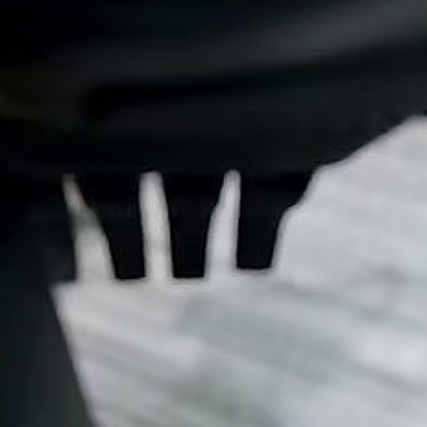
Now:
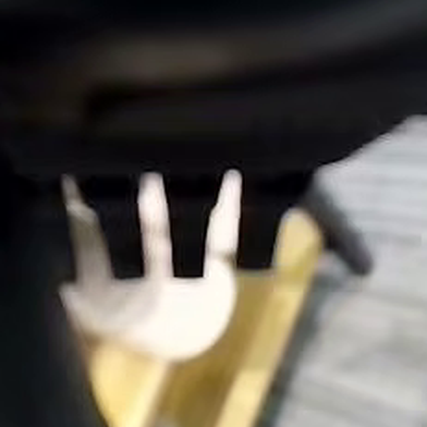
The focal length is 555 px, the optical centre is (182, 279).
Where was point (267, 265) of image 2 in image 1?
on the gripper
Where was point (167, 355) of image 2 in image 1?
out of view
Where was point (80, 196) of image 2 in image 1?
on the gripper
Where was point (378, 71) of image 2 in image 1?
on the gripper
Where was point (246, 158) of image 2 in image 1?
on the gripper
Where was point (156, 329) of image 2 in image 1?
out of view
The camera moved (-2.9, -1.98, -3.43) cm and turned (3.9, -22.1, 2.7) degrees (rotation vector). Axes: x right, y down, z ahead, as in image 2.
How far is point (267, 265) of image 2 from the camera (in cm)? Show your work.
Match in image 1: it moves with the camera, so can't triangulate
Depth: about 13.6 cm
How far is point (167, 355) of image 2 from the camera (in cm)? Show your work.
Match in image 1: out of view, so can't triangulate
Depth: about 43.6 cm
